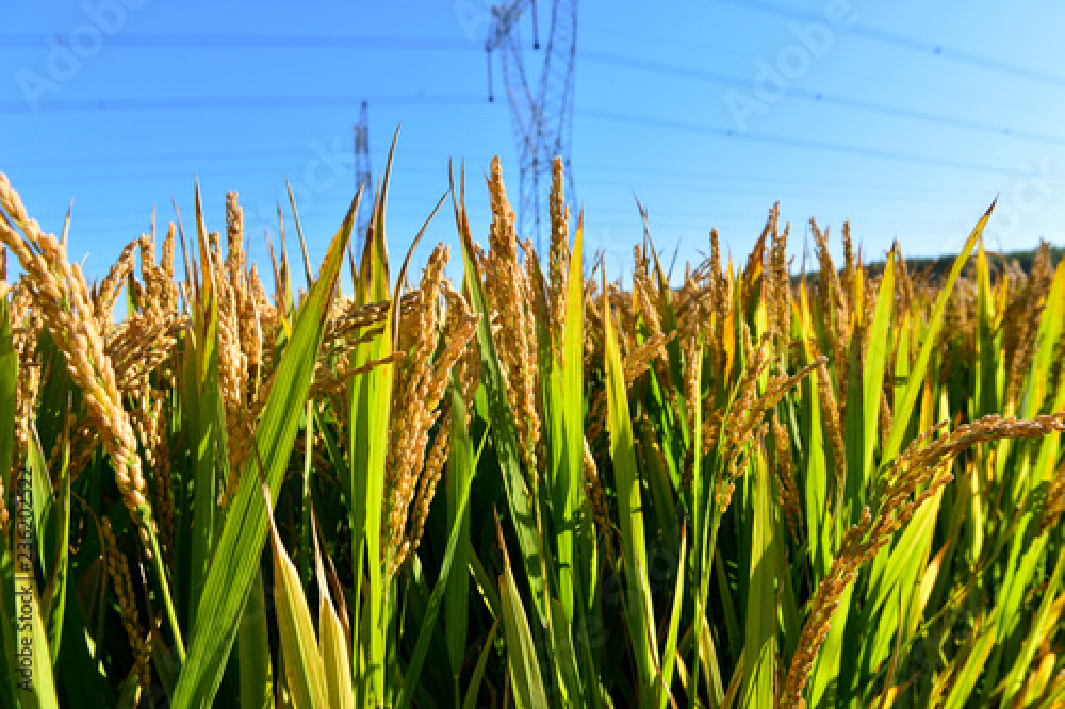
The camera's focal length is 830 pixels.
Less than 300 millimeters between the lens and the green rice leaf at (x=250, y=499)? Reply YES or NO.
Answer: NO
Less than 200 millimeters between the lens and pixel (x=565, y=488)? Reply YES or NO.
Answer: NO
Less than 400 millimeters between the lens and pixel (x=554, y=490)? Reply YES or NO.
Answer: NO
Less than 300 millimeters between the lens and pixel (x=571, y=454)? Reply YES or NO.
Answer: NO
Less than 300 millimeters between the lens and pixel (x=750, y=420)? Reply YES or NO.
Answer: NO
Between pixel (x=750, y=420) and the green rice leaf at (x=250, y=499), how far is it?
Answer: Straight-line distance, the green rice leaf at (x=250, y=499) to pixel (x=750, y=420): 32.7 centimeters.
